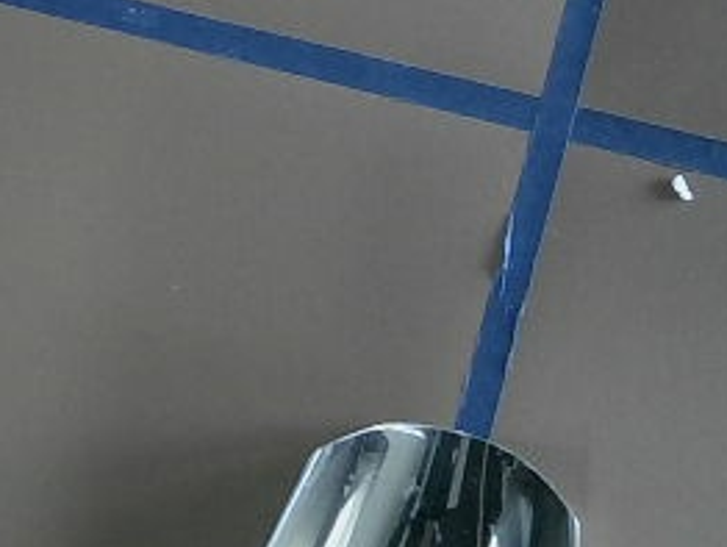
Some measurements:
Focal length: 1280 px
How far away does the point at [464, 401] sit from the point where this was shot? 34.6 cm
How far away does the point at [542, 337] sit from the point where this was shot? 34.5 cm
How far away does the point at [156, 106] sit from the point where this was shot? 36.3 cm
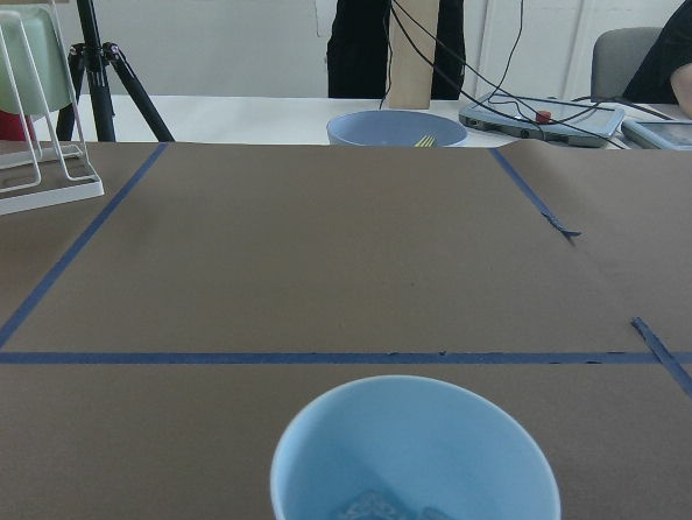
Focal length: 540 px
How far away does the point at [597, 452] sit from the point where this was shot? 26.3 cm
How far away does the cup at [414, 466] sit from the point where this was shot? 18.4 cm
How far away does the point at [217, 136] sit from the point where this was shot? 102.0 cm
